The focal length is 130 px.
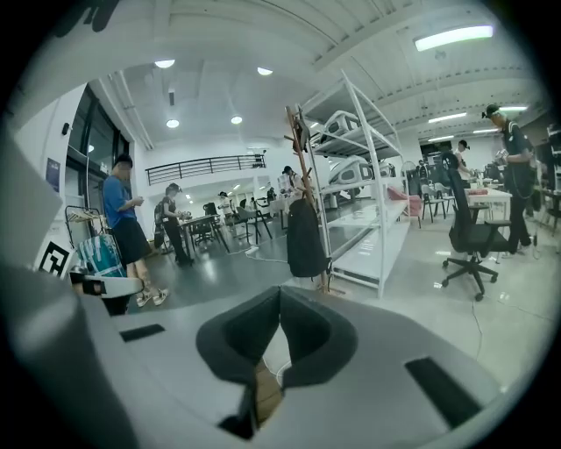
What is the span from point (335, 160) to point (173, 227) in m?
5.65

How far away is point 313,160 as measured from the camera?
1.21 meters

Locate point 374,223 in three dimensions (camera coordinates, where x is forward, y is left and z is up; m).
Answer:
(0.948, -0.779, -0.012)

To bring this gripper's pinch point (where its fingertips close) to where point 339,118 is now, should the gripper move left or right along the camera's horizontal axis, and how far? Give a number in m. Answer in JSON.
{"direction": "right", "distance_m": 0.493}

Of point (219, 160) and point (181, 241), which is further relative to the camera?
point (219, 160)

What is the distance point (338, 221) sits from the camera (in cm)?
132.1

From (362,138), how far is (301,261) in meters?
1.21

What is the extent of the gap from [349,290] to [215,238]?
350.0cm

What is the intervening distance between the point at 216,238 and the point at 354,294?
11.581 feet

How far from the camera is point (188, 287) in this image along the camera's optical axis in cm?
129.7

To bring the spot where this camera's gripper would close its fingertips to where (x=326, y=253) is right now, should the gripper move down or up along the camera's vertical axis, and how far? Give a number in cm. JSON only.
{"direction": "down", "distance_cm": 28.4}

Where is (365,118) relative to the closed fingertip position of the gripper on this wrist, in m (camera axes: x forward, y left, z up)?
(0.602, -0.621, 0.795)

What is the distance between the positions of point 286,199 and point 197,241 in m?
2.83

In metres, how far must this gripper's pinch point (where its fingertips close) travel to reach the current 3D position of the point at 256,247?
2.15

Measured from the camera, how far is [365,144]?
44.78 inches

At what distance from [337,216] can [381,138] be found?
2.66 m

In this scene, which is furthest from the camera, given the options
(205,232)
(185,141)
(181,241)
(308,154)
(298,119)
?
(185,141)

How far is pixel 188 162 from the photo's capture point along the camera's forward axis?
4.63 metres

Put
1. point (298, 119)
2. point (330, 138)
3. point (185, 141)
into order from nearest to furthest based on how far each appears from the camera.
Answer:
point (298, 119) < point (330, 138) < point (185, 141)

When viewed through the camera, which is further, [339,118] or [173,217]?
[173,217]

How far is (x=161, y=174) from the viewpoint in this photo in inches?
163.85

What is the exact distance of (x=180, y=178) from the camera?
458.4cm

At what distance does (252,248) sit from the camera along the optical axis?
2.15m

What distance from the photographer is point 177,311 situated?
0.87 m

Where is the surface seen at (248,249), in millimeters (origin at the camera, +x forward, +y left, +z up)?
(2270, 554, -491)

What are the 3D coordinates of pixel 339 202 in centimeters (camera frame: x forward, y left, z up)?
(462.1, -221.8, 72.8)
